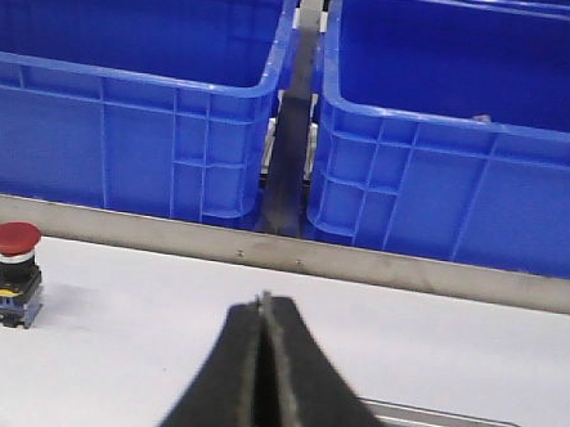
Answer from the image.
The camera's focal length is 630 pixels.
Input: Range to the spot at pixel (389, 305)?
Output: 58.0 cm.
Input: Is it the case that the spot at pixel (18, 31) lies farther from the camera than the spot at pixel (257, 170)? Yes or no?
Output: Yes.
Input: i need the depth for the spot at pixel (454, 37)
Output: 76.7 cm.
